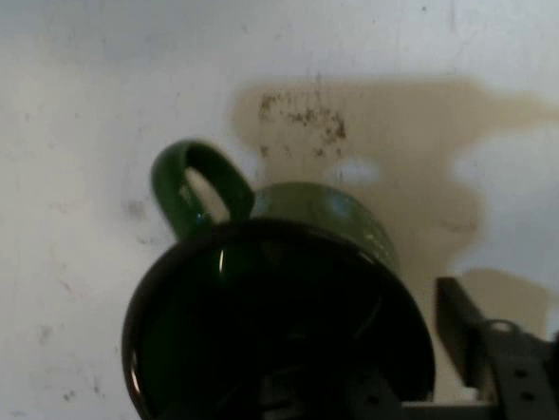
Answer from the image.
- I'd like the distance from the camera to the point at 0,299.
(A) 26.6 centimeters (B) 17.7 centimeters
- (A)
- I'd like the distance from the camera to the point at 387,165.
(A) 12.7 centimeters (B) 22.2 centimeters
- (B)
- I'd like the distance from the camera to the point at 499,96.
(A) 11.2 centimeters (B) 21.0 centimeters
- (B)
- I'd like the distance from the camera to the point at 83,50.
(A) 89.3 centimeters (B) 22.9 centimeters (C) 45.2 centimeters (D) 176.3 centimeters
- (B)
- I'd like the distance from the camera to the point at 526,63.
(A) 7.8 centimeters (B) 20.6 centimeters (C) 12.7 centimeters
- (B)
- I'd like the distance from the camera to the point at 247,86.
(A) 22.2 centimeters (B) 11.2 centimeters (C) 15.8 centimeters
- (A)
